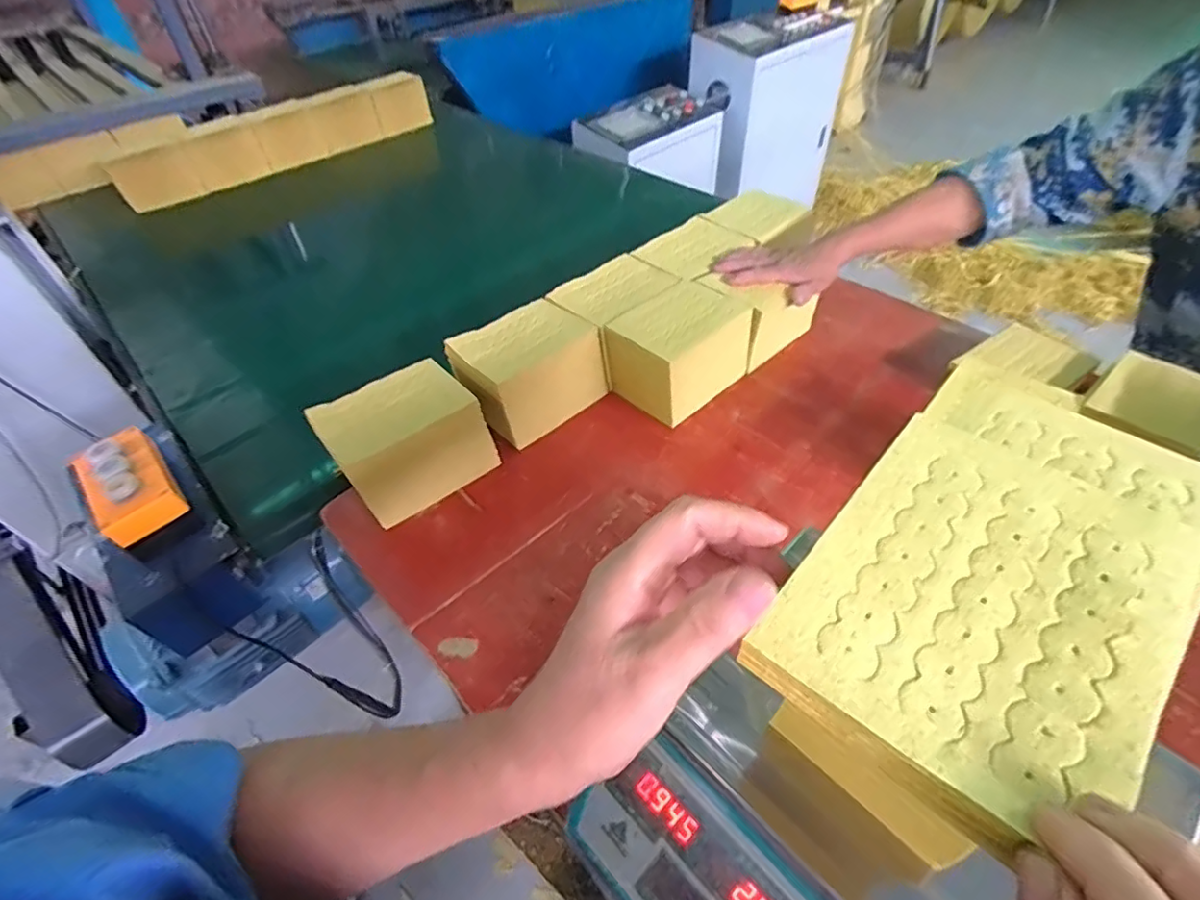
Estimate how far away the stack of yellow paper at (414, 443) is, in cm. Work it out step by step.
Edge pixels: (343, 473), (477, 398)
True size ≈ 18.4 cm
Apparent size = √((477 - 343)² + (473 - 398)²) = 154 px
Focal length ≈ 570 px
Distance from the camera = focal length · true size / apparent size = 570 · 18.4 / 154 = 68.1 cm
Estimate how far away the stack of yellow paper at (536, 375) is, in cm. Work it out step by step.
Edge pixels: (481, 407), (598, 330)
True size ≈ 18.8 cm
Apparent size = √((598 - 481)² + (407 - 330)²) = 140 px
Distance from the camera = focal length · true size / apparent size = 570 · 18.8 / 140 = 76.5 cm
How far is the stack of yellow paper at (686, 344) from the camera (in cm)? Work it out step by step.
Edge pixels: (613, 392), (746, 303)
True size ≈ 22.0 cm
Apparent size = √((746 - 613)² + (392 - 303)²) = 160 px
Distance from the camera = focal length · true size / apparent size = 570 · 22.0 / 160 = 78.4 cm
